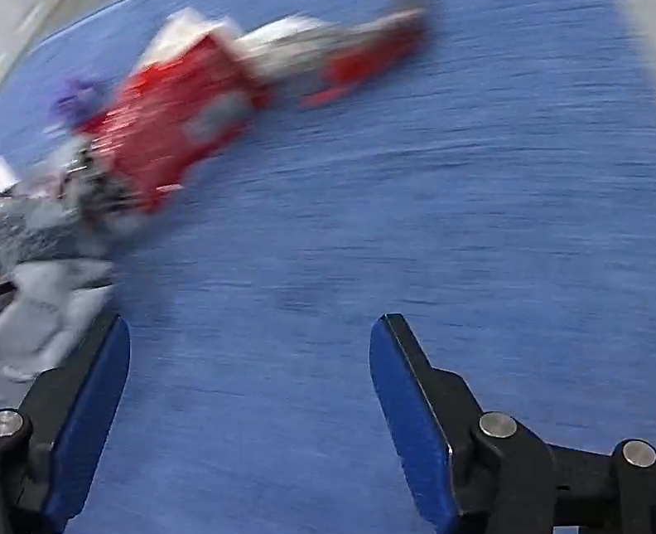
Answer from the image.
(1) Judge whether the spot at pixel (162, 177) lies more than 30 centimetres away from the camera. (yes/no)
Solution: No
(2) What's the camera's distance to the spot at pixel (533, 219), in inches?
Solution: Approx. 7.0 inches
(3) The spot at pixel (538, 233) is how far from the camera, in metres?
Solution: Approx. 0.174 metres
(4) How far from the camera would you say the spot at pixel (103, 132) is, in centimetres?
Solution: Approx. 23.0 centimetres
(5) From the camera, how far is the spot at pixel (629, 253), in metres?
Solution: Approx. 0.156 metres
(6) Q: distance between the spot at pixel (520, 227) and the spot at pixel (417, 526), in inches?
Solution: Approx. 4.2 inches
